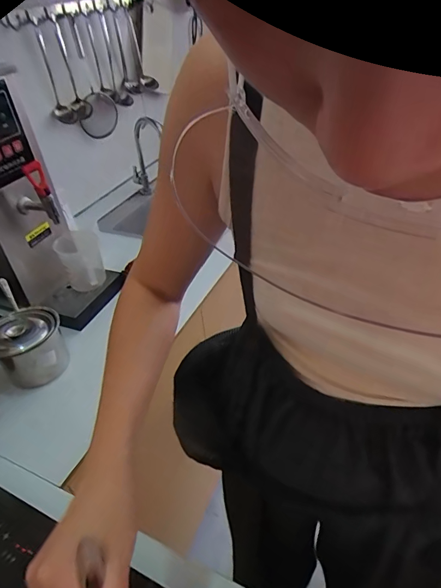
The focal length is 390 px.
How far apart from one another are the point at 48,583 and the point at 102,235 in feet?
2.790

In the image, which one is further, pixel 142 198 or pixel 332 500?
pixel 142 198

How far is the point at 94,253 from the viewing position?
94.6cm

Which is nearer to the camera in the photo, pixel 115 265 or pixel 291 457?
pixel 291 457

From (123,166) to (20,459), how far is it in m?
1.072

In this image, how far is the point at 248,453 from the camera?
0.472 m

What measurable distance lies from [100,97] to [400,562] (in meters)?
1.421

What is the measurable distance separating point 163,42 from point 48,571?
1721 mm

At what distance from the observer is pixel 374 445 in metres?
0.361

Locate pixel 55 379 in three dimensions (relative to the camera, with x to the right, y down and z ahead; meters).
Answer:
(-0.325, 0.170, 0.778)

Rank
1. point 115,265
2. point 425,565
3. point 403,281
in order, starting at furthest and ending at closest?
point 115,265 > point 425,565 > point 403,281

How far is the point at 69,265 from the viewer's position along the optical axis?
90.5 centimetres

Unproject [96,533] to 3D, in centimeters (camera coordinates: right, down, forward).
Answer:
(-8.8, 17.0, 27.9)

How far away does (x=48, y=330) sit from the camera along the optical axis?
2.512ft

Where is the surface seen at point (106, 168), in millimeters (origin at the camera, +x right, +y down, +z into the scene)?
(-393, -435, 1362)

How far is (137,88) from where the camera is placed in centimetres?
145.4

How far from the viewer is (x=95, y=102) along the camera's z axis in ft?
4.235

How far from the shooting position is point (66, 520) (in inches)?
11.32

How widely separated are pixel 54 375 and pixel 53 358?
40mm

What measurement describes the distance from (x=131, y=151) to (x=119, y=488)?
53.60 inches

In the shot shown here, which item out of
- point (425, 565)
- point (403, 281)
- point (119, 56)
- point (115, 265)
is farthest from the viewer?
point (119, 56)

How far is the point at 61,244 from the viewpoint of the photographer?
0.912 metres

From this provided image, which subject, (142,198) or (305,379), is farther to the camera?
(142,198)
